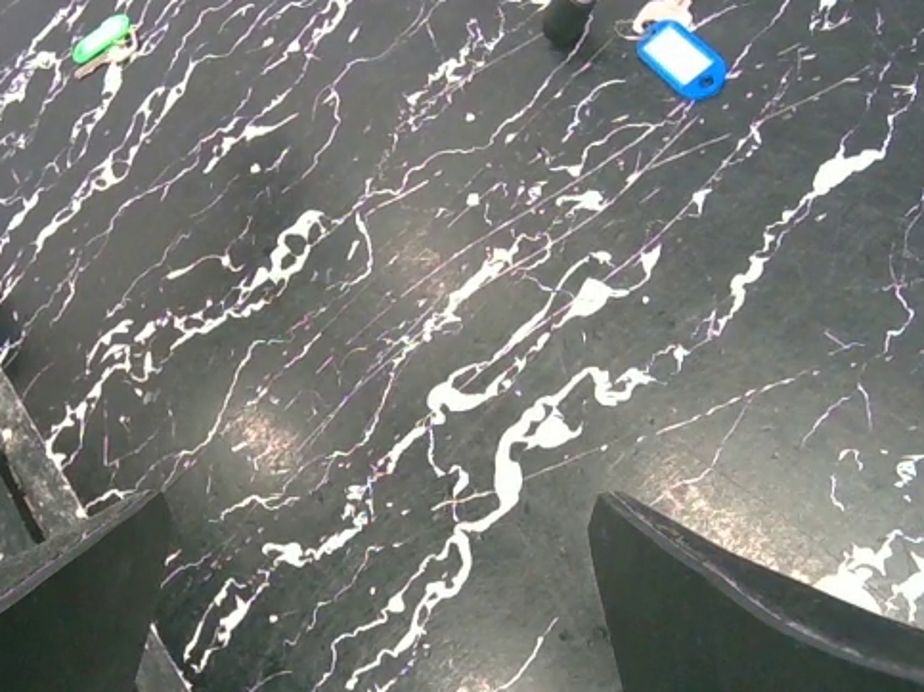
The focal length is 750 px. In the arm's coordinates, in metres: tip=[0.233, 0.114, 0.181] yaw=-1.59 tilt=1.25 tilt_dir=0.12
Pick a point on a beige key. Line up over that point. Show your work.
Beige key: at (666, 8)
Spot straight below the gripper: (542, 601)
Gap right in the picture ≈ 0.080 m
Gap up in the picture ≈ 0.269 m
Picture right, in the arm's axes = (cos(yaw), sin(yaw)) = (cos(-1.59), sin(-1.59)) = (-0.019, -1.000)
Picture up, in the arm's axes = (-sin(yaw), cos(yaw)) = (1.000, -0.019)
Move = gap right × picture right + gap up × picture up = 0.080 × (-0.019, -1.000) + 0.269 × (1.000, -0.019) = (0.267, -0.085) m
New position = tip + move = (0.233, 0.114) + (0.267, -0.085) = (0.500, 0.029) m
Length of the move = √(0.267² + (-0.085)²) = 0.280 m
Lined up already (within 0.02 m)? 0.280 ≥ 0.02, so no
